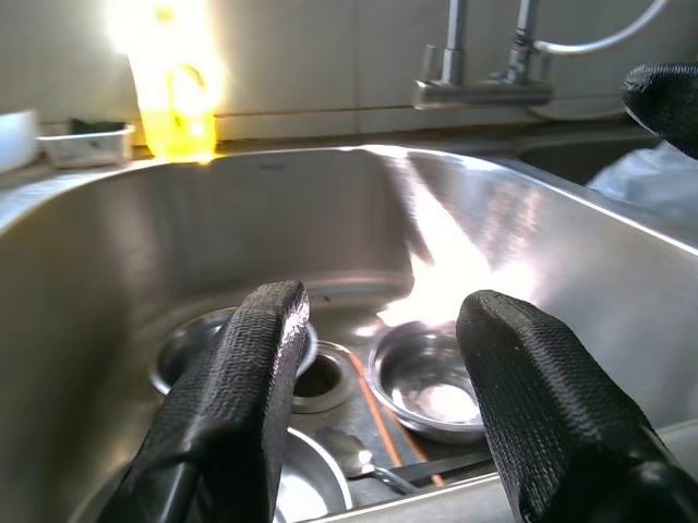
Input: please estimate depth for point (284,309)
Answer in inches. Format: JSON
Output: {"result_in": 3.1}
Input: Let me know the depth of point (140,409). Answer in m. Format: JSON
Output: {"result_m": 0.416}
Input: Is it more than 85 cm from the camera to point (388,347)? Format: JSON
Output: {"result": false}
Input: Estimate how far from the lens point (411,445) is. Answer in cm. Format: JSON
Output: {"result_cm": 39.2}
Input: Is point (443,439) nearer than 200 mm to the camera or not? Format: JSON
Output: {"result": false}
